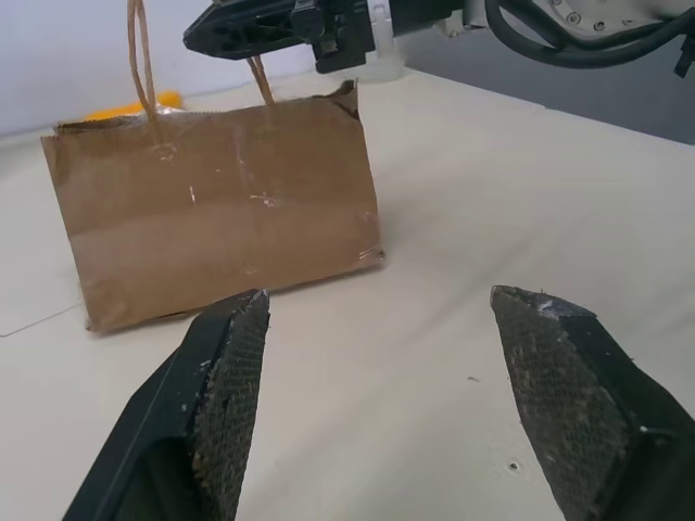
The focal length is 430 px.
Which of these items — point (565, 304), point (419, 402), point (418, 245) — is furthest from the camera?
point (418, 245)

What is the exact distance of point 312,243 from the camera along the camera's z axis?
0.304m

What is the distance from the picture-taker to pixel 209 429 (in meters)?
0.062

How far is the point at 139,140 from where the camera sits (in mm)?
258

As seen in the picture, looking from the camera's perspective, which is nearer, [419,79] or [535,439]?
[535,439]

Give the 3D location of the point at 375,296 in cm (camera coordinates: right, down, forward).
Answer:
(2.0, 2.4, 31.0)

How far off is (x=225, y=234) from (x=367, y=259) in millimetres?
103

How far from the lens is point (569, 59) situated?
199 millimetres

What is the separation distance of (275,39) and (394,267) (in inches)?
7.13

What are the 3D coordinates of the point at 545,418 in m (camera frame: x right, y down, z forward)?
(0.036, 0.028, 0.077)

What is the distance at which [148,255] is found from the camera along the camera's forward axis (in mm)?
269

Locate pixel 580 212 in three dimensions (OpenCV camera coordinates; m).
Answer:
(0.212, -0.047, 0.388)

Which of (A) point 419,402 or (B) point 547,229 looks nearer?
(A) point 419,402

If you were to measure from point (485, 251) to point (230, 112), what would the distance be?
0.714ft

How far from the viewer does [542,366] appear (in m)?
0.078

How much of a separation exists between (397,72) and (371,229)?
1.686ft

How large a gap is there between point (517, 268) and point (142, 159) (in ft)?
0.893

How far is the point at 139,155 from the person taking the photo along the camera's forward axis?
0.260 m

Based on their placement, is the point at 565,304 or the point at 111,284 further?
the point at 111,284

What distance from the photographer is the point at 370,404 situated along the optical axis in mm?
237

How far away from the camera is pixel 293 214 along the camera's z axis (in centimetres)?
29.5

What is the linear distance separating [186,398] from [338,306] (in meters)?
0.242

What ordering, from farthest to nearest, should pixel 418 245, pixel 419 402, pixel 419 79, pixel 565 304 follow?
pixel 419 79 > pixel 418 245 > pixel 419 402 > pixel 565 304
